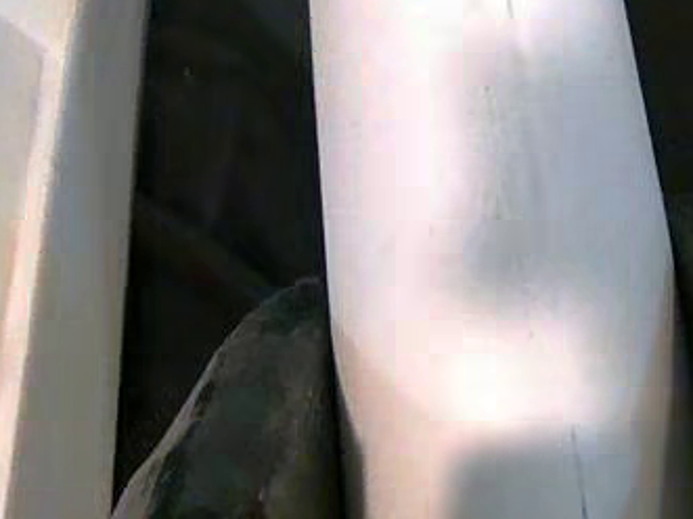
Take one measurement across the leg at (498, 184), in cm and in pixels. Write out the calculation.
Physical size ≈ 3.4 cm
Opposite edges: (323, 201), (656, 170)
Size in the image = √((656 - 323)² + (201 - 170)²) = 334 px
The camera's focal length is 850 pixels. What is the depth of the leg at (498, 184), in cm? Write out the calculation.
Distance = focal length · physical size / size in the image = 850 · 3.4 / 334 = 8.7 cm
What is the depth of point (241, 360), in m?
0.075
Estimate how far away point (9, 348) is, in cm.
19.6
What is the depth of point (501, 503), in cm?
7.0
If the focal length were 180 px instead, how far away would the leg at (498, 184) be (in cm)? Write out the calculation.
Distance = focal length · physical size / size in the image = 180 · 3.4 / 334 = 1.8 cm
